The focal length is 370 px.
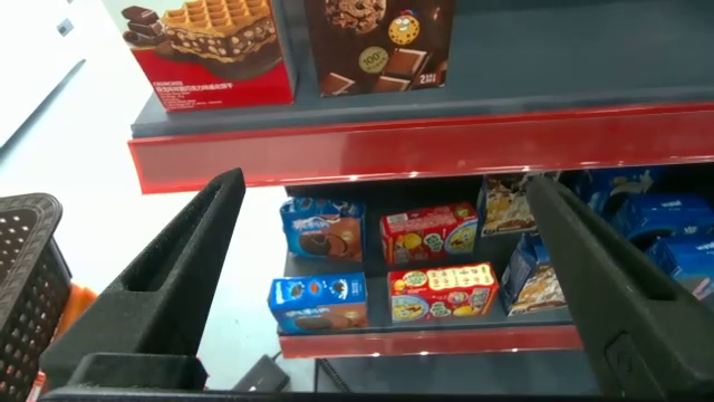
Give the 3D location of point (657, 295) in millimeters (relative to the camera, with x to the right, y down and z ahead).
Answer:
(68, 20, 82)

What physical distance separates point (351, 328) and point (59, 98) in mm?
2477

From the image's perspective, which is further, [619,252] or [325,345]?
[325,345]

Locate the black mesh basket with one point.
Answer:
(27, 278)

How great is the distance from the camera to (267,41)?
0.221 metres

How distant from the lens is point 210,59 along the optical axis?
0.749 ft

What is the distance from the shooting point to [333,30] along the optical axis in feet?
0.719

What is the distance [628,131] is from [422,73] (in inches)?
5.45

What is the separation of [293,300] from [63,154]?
6.533ft

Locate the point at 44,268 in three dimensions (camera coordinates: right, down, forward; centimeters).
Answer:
(-24.2, 4.8, 27.9)

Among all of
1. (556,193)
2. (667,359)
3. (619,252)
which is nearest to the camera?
(667,359)

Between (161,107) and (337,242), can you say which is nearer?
(161,107)

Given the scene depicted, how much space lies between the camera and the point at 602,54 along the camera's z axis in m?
0.263

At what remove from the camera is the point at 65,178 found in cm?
173.0

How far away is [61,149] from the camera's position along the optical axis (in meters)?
1.858

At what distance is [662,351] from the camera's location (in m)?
0.070

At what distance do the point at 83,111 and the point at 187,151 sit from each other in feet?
7.748

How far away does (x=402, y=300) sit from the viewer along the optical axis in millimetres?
492
